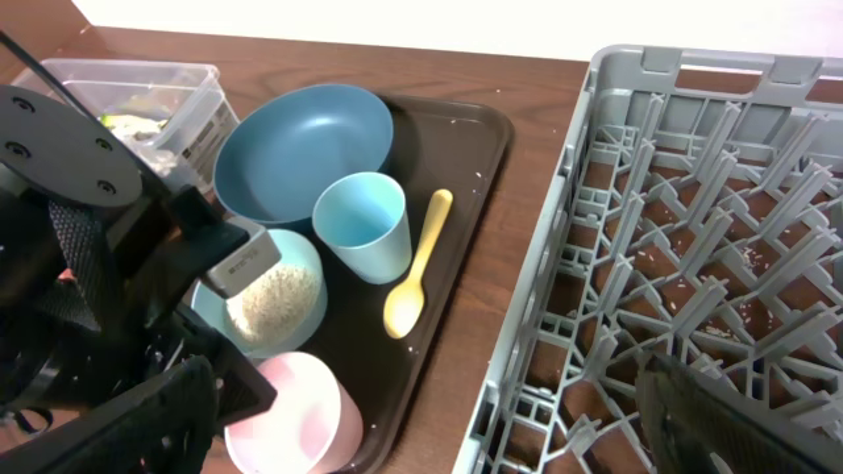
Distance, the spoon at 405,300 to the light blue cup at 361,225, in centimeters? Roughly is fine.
Somewhere around 8 centimeters.
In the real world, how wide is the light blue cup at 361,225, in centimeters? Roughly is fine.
10 centimeters wide.
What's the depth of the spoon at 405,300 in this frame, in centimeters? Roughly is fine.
Looks like 38 centimeters.
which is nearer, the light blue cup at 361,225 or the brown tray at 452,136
The light blue cup is closer to the camera.
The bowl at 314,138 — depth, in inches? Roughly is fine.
That's 21 inches.
